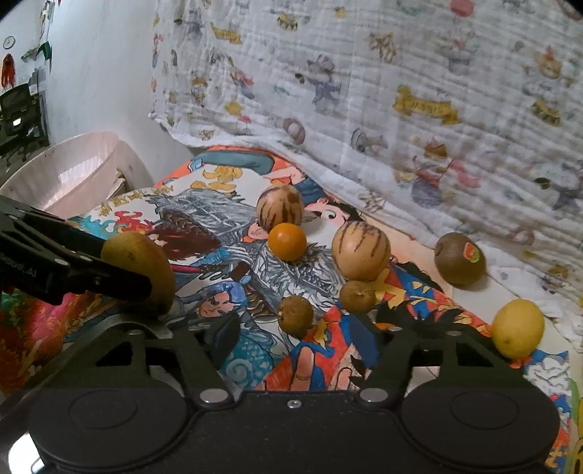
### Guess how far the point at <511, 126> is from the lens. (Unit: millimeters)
184 mm

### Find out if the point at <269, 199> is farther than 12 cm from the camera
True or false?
true

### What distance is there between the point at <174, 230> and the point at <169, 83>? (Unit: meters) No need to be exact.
0.38 m

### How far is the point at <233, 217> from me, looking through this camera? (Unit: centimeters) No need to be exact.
29 cm

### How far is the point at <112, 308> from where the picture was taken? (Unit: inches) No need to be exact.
7 in

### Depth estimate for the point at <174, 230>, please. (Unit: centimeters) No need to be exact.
25 cm

